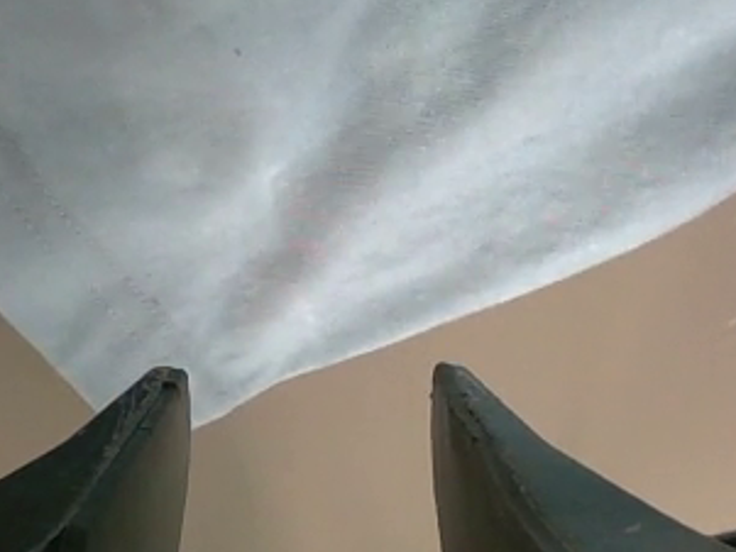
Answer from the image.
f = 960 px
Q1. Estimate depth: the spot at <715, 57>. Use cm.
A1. approximately 17.6 centimeters

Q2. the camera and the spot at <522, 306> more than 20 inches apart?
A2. no

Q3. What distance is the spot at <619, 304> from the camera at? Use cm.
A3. approximately 25.3 centimeters

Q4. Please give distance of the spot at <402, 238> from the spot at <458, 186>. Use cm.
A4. approximately 1.7 centimeters

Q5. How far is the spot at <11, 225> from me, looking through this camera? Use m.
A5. approximately 0.168 meters

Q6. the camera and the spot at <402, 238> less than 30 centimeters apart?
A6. yes

